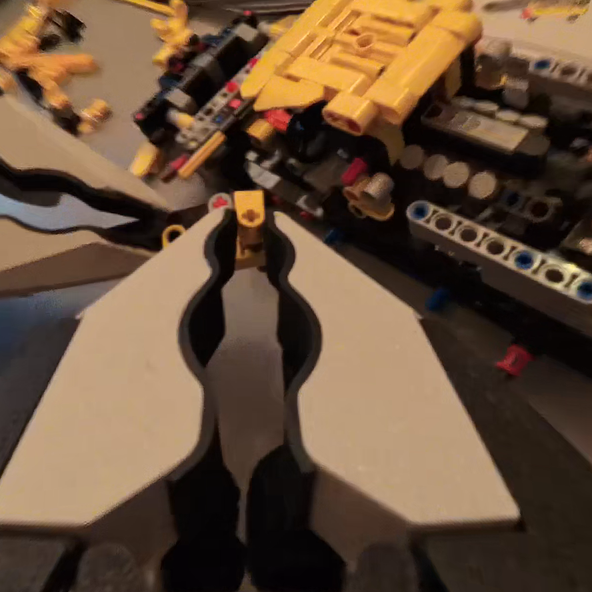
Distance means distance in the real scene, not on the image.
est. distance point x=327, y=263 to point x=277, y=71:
10 centimeters
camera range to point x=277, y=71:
18 centimeters
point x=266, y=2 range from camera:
29 centimeters
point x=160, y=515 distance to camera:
7 centimeters
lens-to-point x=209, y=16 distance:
33 centimeters
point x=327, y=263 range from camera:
11 centimeters
